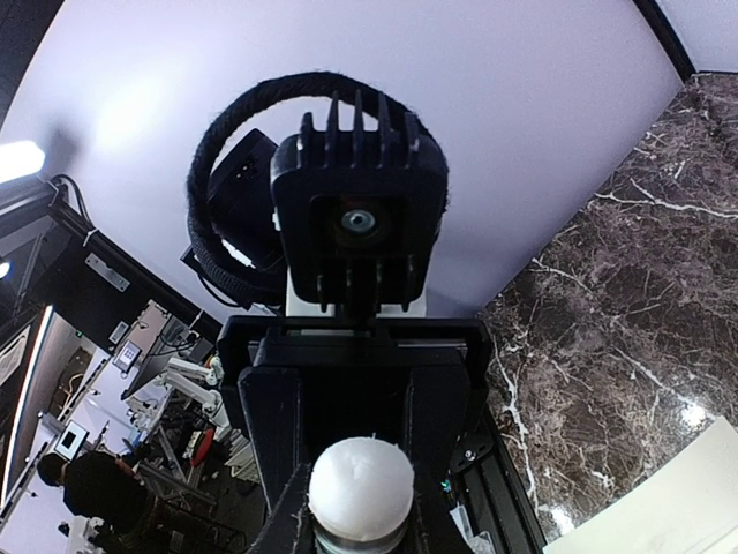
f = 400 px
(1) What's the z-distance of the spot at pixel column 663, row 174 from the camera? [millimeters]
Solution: The spot at pixel column 663, row 174 appears at a camera distance of 464 mm.
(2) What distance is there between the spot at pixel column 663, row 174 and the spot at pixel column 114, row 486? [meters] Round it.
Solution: Between the spot at pixel column 663, row 174 and the spot at pixel column 114, row 486, the distance is 3.02 m.
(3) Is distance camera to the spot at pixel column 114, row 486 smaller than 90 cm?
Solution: no
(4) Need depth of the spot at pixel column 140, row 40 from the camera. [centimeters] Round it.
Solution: The distance from the camera to the spot at pixel column 140, row 40 is 49 cm.
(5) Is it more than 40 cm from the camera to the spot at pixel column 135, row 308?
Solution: yes
